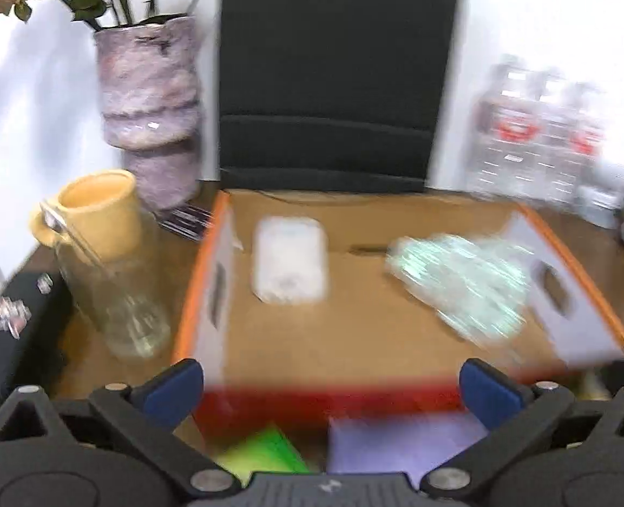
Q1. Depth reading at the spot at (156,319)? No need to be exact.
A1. 30cm

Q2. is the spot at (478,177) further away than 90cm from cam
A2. No

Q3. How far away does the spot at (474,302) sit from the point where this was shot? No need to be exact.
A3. 33cm

